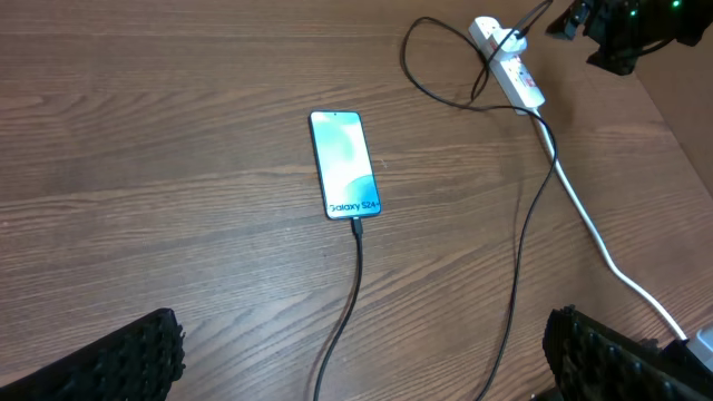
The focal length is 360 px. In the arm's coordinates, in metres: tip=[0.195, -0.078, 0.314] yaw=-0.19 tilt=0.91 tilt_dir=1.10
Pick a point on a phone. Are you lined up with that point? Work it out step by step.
Phone: pixel (350, 194)
Spot straight below the gripper: (248, 348)
Offset right in the picture ≈ 0.106 m
Offset up in the picture ≈ 0.189 m
Picture right, in the arm's axes = (cos(yaw), sin(yaw)) = (cos(-0.19), sin(-0.19)) = (0.982, -0.189)
Picture up, in the arm's axes = (-sin(yaw), cos(yaw)) = (0.189, 0.982)
Move = offset right × picture right + offset up × picture up = 0.106 × (0.982, -0.189) + 0.189 × (0.189, 0.982) = (0.140, 0.166) m
Target = tip + move = (0.195, -0.078) + (0.140, 0.166) = (0.335, 0.088) m
Distance to move = √(0.140² + 0.166²) = 0.217 m
Lined up (within 0.02 m)? 0.217 ≥ 0.02, so no
